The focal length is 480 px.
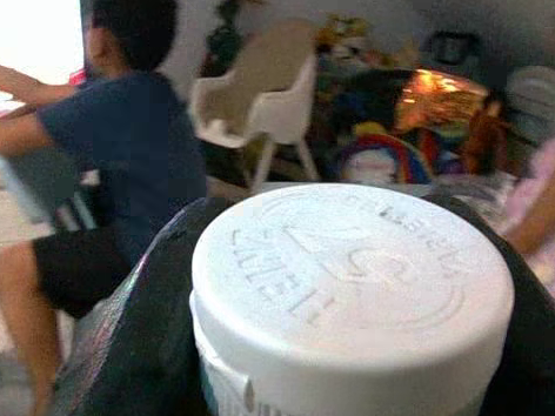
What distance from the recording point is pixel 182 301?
6.2cm

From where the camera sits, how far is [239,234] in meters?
0.064

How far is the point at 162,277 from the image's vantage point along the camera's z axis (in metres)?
0.064

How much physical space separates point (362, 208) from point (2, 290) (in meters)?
1.117

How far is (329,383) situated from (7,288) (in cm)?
111.2

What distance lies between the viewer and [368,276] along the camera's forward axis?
2.35 inches

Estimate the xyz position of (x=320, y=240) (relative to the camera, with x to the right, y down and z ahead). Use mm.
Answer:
(6, 4, 64)

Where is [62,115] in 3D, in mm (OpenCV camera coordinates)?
(-422, -182, 932)

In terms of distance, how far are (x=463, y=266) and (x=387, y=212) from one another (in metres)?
0.013

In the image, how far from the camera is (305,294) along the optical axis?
58mm

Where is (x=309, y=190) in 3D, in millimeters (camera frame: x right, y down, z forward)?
(5, -3, 73)

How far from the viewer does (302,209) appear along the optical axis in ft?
0.224

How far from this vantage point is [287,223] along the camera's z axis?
0.066 m

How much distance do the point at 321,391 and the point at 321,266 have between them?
15 millimetres

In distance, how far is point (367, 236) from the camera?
64mm

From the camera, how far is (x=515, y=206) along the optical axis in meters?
0.827

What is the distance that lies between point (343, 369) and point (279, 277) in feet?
0.044
